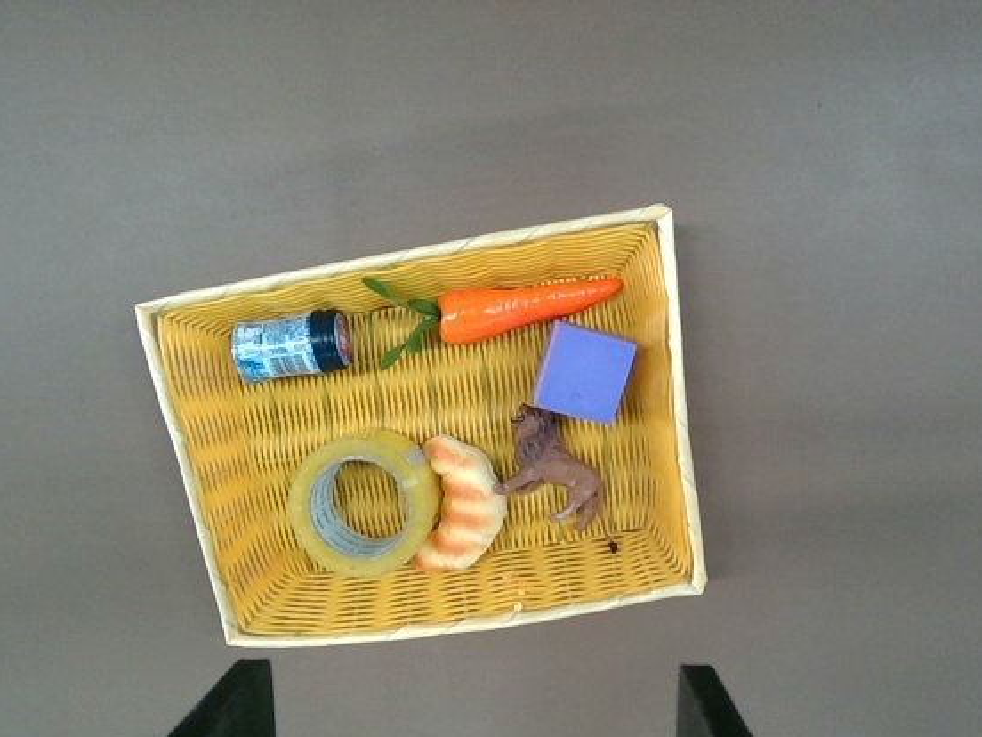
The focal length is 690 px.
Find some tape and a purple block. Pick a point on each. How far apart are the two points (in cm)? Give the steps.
Tape: at (342, 550), depth: about 54.8 cm
Purple block: at (584, 372), depth: about 50.0 cm
Gap across the image: about 23.4 cm
Depth gap = 54.8 - 50.0 = 4.8 cm
Total distance = sqrt(gap across the image^2 + depth gap^2) = sqrt(23.4^2 + 4.8^2) = 23.9 cm
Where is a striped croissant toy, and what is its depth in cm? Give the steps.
Location: (474, 511)
Opposite edges: (455, 568), (468, 446)
Span in pixels = sqrt((468 - 455)^2 + (568 - 446)^2) = 123 px
True span: about 10.1 cm
Depth = focal length * true span / span in pixels = 690 * 10.1 / 123 = 56.7 cm
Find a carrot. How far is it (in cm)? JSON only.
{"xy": [481, 312], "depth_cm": 51.7}
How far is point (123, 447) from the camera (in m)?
0.584
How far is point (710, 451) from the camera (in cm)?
57.2
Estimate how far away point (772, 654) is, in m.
0.609
